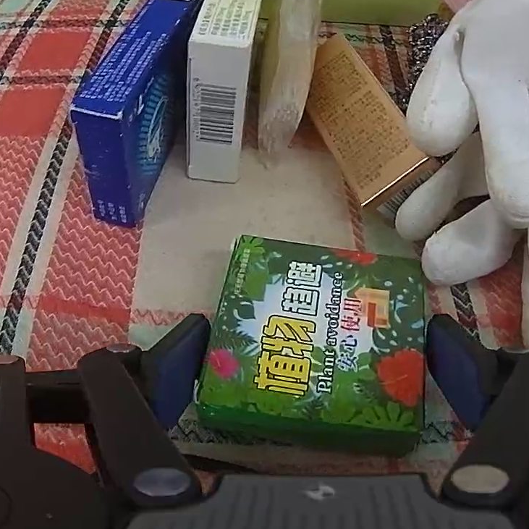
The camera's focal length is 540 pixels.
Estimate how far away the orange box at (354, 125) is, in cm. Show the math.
Physical span ≈ 3.1 cm
Endpoints: (326, 147), (391, 99)
Span in pixels = sqrt((391 - 326)^2 + (147 - 99)^2) = 81 px
Depth = focal length * physical span / span in pixels = 540 * 3.1 / 81 = 20.7 cm
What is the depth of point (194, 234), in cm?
19.1
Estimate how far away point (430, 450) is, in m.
0.15
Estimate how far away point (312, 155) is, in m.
0.23
